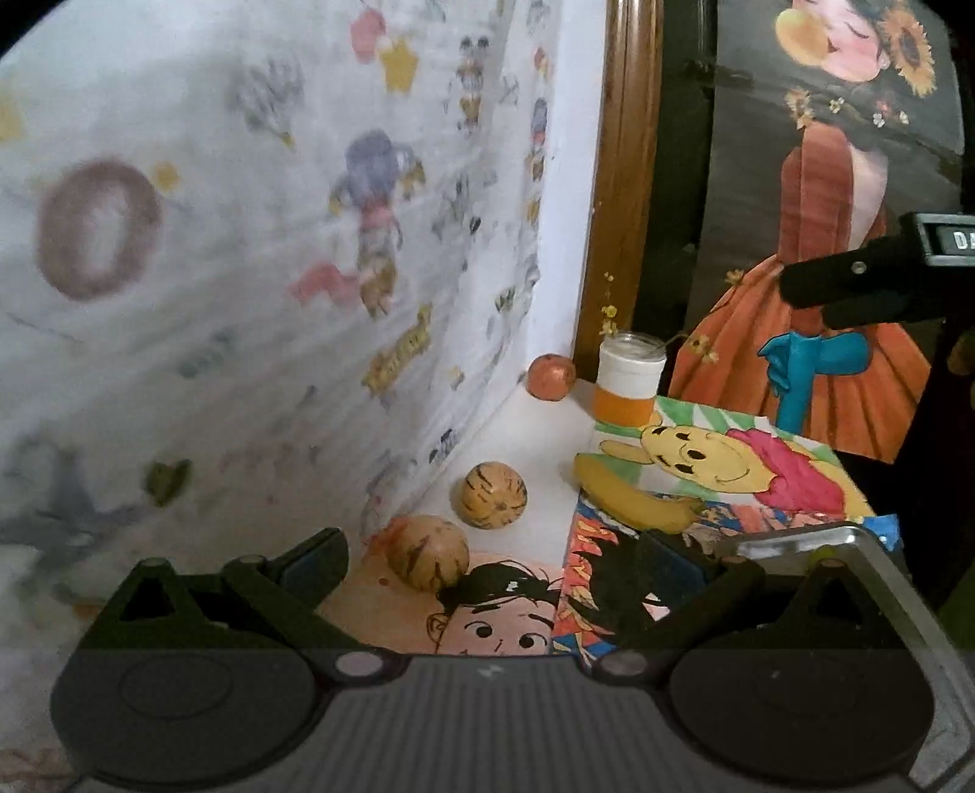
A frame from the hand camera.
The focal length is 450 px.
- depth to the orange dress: 70.2 centimetres
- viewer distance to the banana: 37.1 centimetres
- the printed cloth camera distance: 13.5 centimetres
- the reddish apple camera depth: 58.0 centimetres
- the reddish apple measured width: 6.4 centimetres
